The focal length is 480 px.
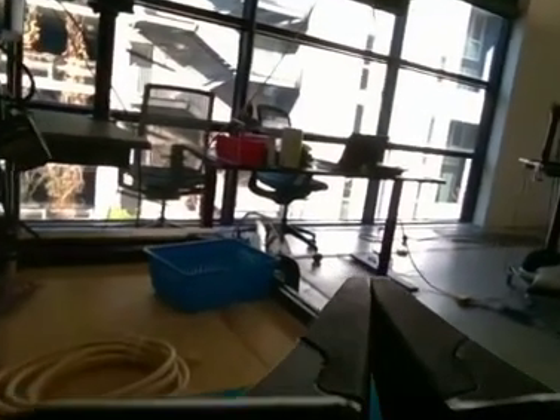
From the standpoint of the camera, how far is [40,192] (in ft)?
10.795

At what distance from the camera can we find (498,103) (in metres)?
4.737

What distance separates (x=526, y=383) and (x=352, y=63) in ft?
14.036

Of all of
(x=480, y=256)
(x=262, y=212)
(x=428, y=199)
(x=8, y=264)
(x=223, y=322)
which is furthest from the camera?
(x=428, y=199)

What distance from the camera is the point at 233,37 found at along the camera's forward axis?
367.4 centimetres

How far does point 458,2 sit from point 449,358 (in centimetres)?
511.6

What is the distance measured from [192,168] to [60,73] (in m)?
1.035

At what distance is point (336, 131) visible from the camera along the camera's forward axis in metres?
4.136

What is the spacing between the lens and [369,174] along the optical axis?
2.910m

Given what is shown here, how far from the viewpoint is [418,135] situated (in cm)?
453.3

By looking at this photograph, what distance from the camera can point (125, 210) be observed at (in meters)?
3.412

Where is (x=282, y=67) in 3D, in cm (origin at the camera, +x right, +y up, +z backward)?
(3.4, 113.5, -385.6)

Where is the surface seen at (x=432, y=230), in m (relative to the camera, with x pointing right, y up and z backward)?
(1.534, -0.209, -4.678)

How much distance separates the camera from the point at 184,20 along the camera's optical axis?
3522 millimetres

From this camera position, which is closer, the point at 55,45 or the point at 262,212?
the point at 55,45

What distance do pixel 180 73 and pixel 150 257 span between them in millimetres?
3129

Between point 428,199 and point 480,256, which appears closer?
point 480,256

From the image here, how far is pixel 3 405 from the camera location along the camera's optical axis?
14.98 inches

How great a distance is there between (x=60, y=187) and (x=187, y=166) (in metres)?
0.872

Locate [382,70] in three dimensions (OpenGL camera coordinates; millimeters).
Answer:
(922, 1245, -4231)

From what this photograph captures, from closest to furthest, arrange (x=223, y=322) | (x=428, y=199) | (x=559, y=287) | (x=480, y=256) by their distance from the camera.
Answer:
(x=223, y=322) < (x=559, y=287) < (x=480, y=256) < (x=428, y=199)

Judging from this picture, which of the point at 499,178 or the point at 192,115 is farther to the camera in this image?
the point at 499,178

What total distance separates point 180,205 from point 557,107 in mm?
2580
